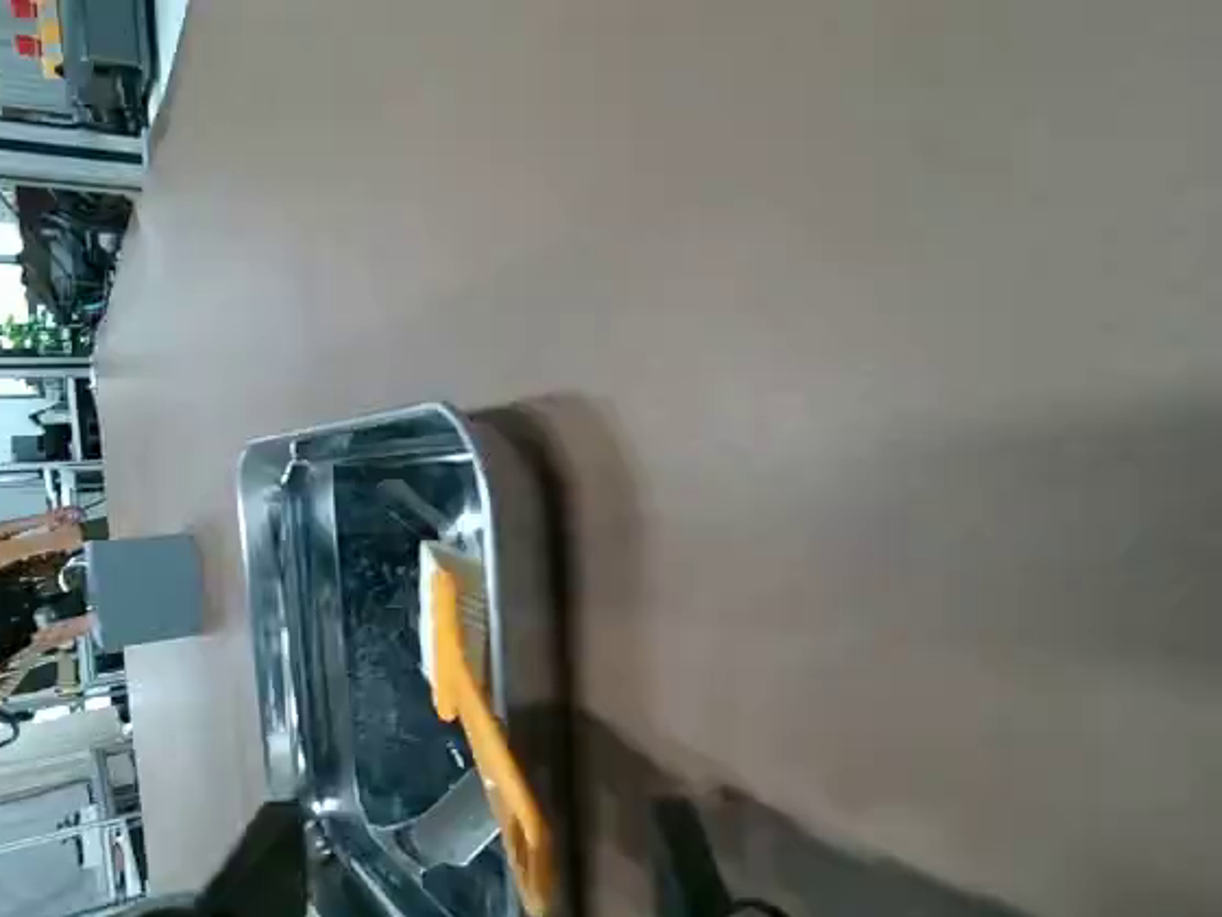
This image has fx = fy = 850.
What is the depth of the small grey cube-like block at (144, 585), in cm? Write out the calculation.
Actual size ≈ 8.6 cm
Opposite edges: (140, 539), (149, 641)
Size in the image = √((149 - 140)² + (641 - 539)²) = 102 px
Distance = focal length · actual size / size in the image = 850 · 8.6 / 102 = 71.7 cm
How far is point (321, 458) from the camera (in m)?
0.36
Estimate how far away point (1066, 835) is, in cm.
10.2
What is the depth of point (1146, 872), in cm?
9.5
